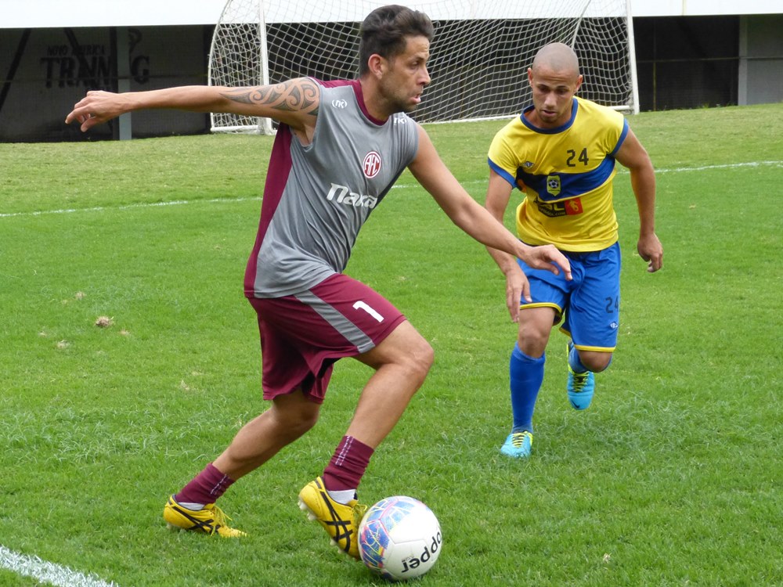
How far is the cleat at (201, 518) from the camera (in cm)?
562.0
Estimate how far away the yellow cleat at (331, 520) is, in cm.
532.0
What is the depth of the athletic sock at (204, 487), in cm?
562.0
